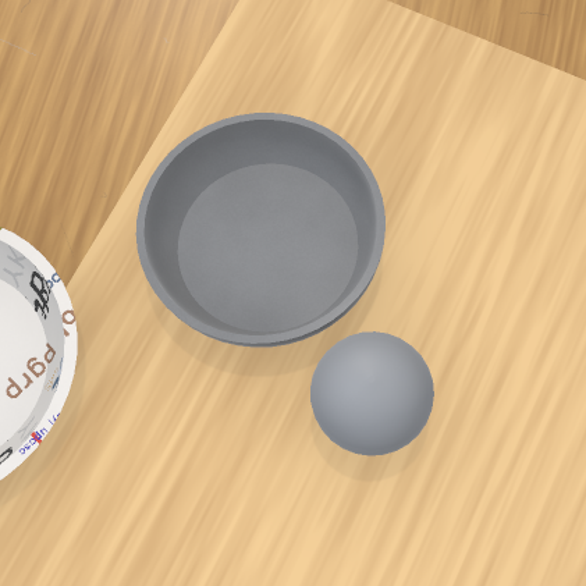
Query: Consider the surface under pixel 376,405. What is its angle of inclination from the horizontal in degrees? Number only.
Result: 23
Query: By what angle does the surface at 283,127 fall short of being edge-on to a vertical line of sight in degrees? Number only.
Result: 8
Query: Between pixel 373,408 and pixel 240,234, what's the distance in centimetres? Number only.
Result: 9.2
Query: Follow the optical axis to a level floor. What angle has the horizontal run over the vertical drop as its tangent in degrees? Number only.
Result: 20
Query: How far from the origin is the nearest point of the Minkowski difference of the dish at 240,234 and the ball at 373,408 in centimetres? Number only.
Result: 0.7
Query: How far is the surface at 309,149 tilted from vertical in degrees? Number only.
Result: 22
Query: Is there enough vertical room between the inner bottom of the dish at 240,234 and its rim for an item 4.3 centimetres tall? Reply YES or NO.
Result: NO
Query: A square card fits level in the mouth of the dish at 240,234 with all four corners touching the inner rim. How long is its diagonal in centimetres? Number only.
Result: 7.8
